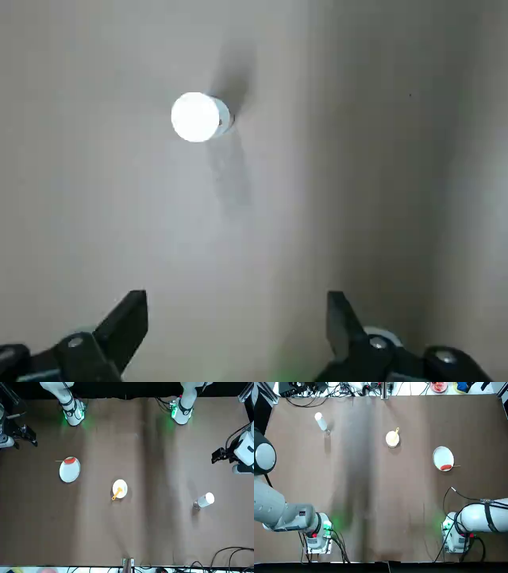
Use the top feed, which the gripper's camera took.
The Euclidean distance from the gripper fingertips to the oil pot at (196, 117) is 27.3 centimeters.
